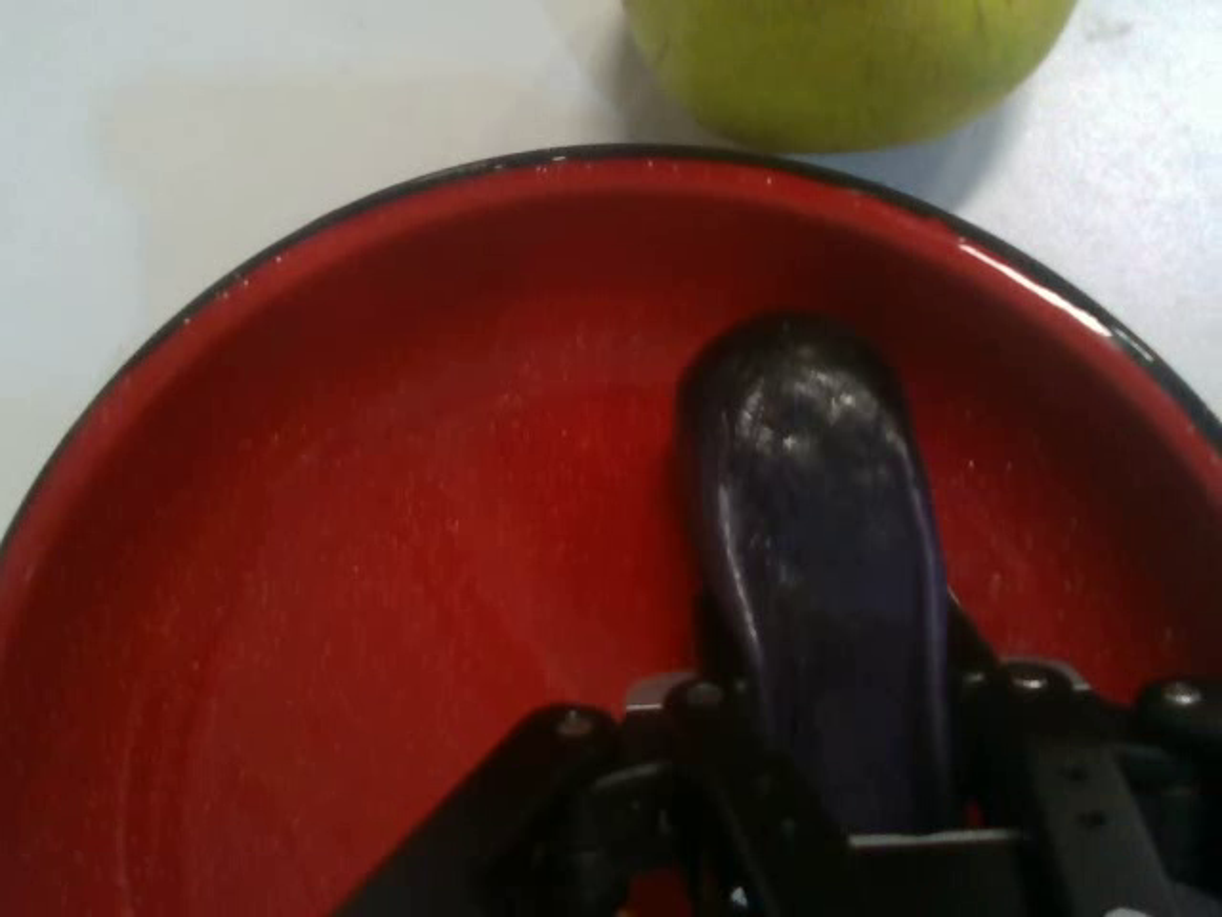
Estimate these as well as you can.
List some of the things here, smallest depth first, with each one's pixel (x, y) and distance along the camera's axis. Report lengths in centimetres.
- green apple: [774, 75], 18.6 cm
- red bowl: [394, 490], 23.2 cm

